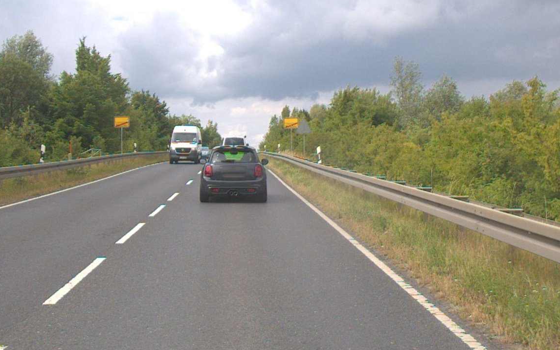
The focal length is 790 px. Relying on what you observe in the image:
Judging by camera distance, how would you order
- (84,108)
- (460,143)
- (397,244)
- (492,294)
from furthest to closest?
(84,108), (460,143), (397,244), (492,294)

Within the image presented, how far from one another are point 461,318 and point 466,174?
968 cm

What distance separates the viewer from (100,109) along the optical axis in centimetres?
5589

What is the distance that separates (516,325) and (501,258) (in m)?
2.46

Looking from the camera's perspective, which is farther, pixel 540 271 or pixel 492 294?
pixel 540 271

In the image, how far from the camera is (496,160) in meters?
15.2

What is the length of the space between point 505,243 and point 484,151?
6.88m

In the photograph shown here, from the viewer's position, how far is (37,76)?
192 feet

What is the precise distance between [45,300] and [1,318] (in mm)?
961

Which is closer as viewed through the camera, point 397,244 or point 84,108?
point 397,244

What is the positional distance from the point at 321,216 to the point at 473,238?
6202mm

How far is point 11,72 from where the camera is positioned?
56.0 m

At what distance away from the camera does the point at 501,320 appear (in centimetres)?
672

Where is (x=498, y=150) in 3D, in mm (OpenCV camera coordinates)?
(4113, -442, 15015)

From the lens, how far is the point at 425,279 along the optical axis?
345 inches

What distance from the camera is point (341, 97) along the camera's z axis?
60.8 meters

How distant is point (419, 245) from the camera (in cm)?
1099

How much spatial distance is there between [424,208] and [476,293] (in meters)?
4.01

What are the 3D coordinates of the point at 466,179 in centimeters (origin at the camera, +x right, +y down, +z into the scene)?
(384, 9, 1639)

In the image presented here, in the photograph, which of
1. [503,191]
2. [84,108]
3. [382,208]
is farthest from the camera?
[84,108]

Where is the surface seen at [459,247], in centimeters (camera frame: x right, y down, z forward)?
(212, 82, 947)

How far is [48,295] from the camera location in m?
7.88

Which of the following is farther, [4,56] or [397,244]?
[4,56]
